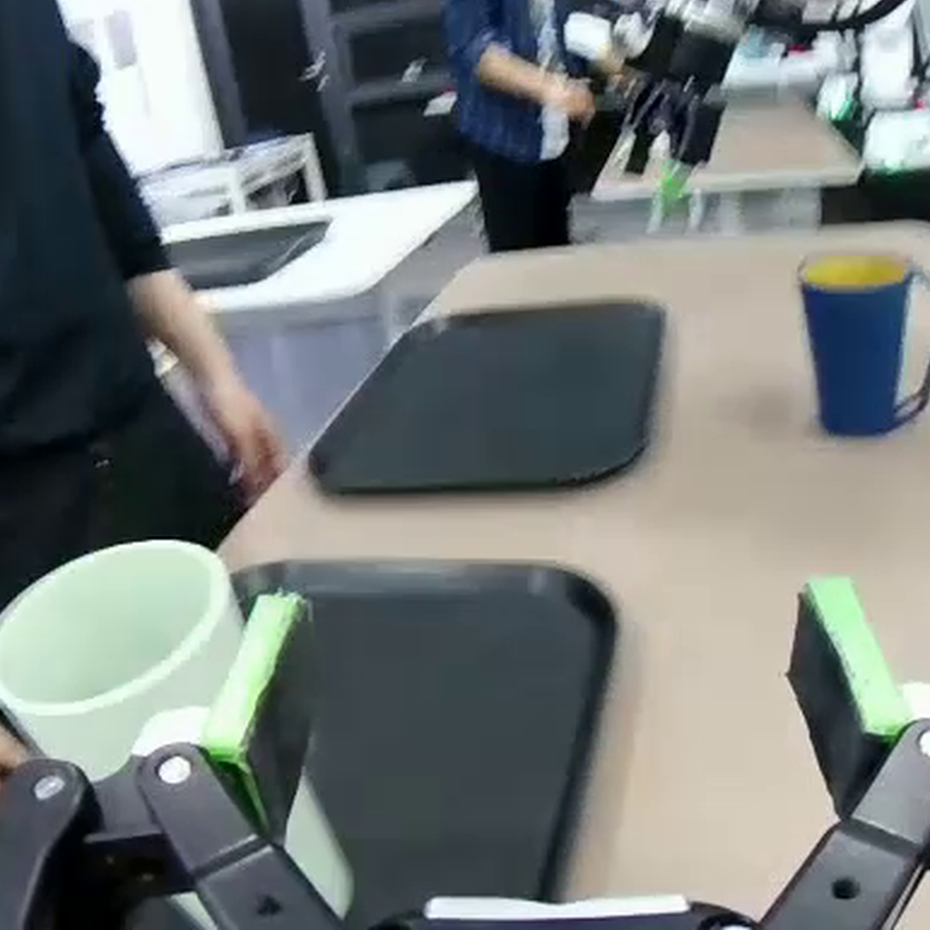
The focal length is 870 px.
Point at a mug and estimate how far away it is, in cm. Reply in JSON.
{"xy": [854, 292], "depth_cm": 52.7}
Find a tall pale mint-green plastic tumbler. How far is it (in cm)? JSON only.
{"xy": [119, 646], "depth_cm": 27.4}
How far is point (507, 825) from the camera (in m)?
0.332
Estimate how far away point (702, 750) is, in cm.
35.9
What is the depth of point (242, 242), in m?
1.411
